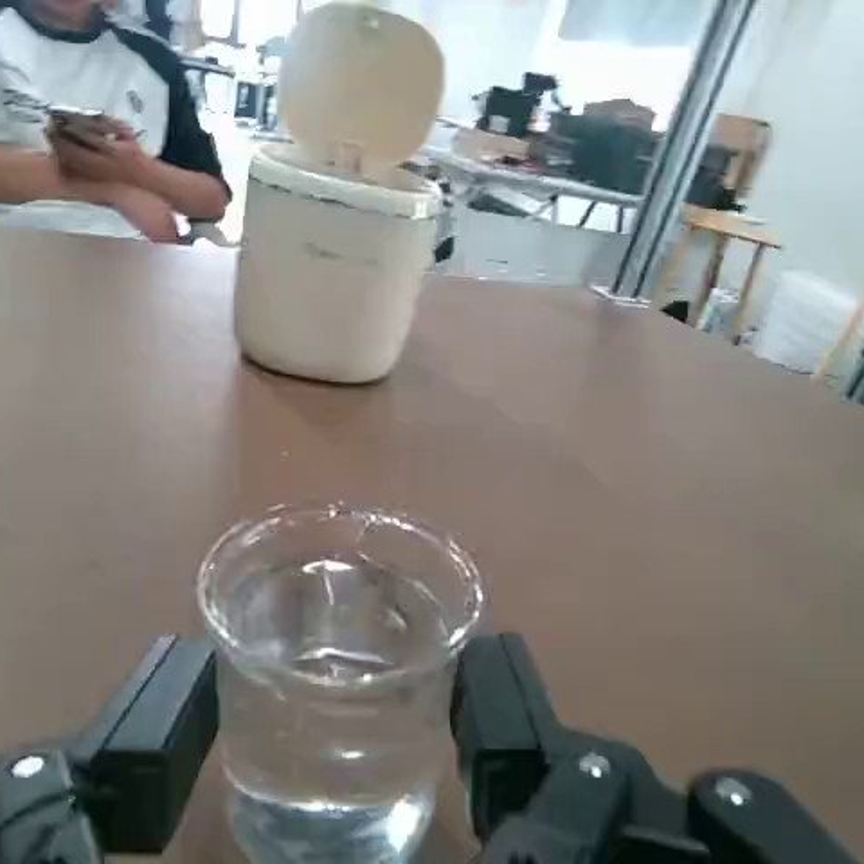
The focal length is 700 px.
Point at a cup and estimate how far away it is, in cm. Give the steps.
Pixel: (319, 697)
Opposite edges: (218, 684), (450, 684)
Apparent span = 450 - 218 = 232 px
True span: about 4.3 cm
Depth = focal length * true span / apparent span = 700 * 4.3 / 232 = 13.0 cm
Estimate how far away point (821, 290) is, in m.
3.583
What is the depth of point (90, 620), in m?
0.258
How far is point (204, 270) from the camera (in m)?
0.657
